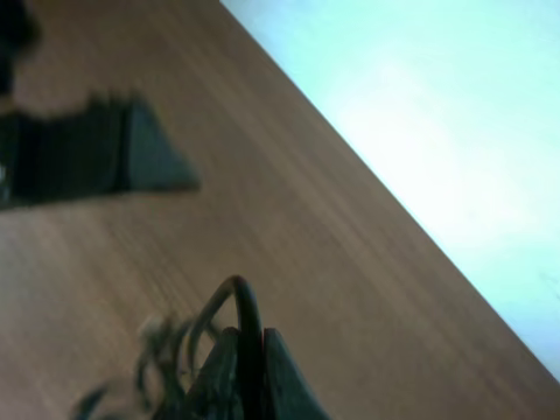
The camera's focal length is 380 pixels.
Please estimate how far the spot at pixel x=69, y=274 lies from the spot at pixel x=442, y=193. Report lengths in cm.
56
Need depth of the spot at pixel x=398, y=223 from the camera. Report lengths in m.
0.67
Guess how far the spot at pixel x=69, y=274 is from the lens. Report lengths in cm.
47
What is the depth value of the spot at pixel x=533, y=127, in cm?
47
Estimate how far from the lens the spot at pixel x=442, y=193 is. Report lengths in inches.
24
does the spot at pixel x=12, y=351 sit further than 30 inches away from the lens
No.
